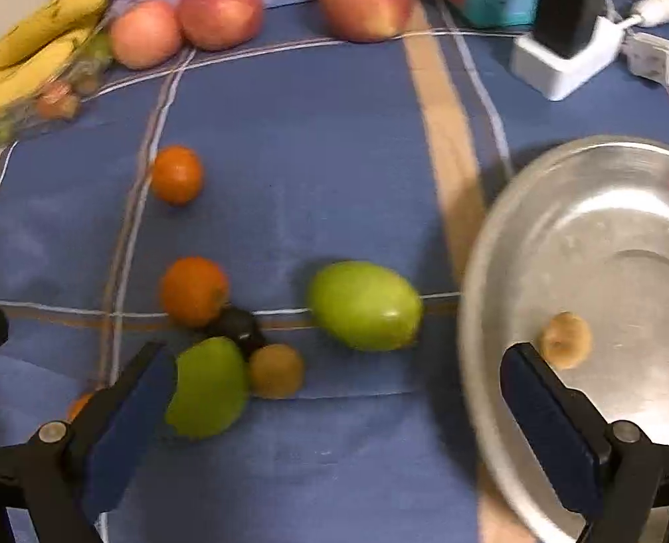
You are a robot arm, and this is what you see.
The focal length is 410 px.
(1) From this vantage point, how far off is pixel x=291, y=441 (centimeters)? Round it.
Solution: 18
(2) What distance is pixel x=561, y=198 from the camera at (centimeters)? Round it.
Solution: 20
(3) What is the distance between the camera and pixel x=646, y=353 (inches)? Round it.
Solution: 7
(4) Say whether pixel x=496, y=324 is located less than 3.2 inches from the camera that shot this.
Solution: no
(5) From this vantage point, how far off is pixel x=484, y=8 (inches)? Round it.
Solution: 11
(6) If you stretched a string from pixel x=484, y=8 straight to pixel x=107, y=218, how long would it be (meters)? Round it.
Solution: 0.34
